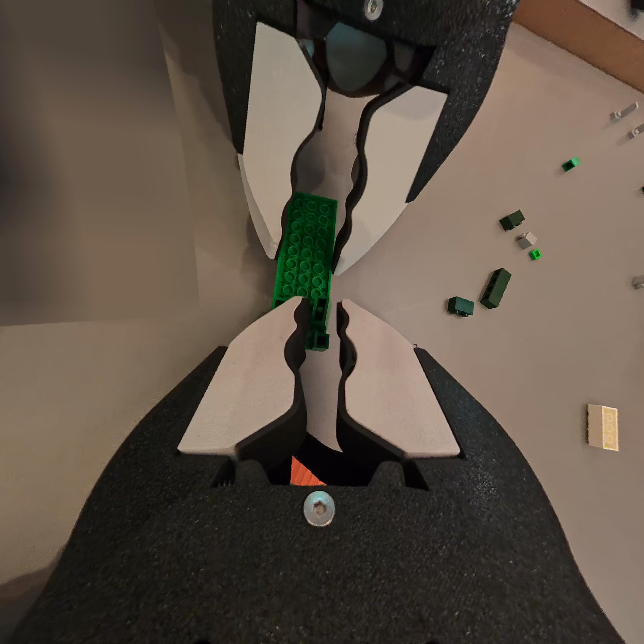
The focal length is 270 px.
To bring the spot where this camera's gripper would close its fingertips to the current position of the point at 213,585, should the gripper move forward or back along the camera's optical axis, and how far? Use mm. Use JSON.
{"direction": "back", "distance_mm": 103}

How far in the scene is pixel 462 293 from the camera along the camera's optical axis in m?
0.208

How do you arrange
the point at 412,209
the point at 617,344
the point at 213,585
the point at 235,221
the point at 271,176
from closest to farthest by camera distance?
1. the point at 213,585
2. the point at 271,176
3. the point at 235,221
4. the point at 412,209
5. the point at 617,344

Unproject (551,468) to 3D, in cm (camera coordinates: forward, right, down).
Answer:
(20.6, 17.5, 11.2)

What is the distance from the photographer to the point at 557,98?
0.884 feet

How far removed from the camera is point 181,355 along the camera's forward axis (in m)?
0.152

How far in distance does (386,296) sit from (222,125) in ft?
0.513

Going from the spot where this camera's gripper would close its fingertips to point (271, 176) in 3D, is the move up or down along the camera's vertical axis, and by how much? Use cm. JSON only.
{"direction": "up", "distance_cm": 5.5}

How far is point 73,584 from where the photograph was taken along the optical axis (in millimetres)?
43

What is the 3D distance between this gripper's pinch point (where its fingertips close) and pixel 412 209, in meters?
0.121

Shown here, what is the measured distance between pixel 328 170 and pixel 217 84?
0.297ft

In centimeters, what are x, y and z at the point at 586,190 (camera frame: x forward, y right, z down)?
(26.1, 25.5, -12.7)

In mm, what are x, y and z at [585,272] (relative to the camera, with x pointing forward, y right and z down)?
(245, 239, -45)

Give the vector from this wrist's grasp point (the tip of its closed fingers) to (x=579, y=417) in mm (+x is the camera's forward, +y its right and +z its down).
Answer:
(77, 209, 87)

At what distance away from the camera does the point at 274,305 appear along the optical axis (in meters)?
0.148

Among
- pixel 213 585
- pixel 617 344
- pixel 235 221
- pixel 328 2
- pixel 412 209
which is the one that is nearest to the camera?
pixel 213 585

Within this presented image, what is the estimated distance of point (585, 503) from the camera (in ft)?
0.686

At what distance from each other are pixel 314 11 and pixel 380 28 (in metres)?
0.022

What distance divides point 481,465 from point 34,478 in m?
0.190

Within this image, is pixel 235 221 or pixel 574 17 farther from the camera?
pixel 574 17

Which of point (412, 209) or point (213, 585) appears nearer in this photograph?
point (213, 585)

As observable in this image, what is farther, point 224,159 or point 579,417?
point 579,417

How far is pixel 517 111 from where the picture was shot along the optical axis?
251 mm

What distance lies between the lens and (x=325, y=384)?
0.171m

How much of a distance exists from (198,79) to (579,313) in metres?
0.346

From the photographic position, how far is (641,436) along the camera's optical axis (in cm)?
23.5

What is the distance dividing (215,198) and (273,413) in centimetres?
15.1
